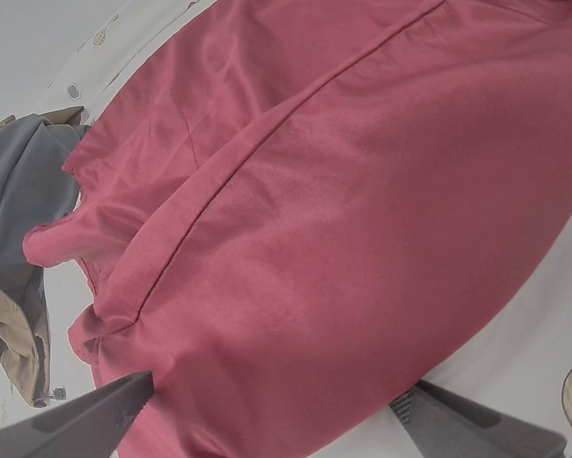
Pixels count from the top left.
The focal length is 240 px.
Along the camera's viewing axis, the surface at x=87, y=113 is 350 millimetres out.
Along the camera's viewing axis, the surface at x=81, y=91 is 389 millimetres out.
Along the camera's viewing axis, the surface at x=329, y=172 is 86 millimetres out.
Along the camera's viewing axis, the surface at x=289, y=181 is 90 millimetres out.
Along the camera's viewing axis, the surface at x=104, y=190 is 193 millimetres out.
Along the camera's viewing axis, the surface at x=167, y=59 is 191 millimetres out.
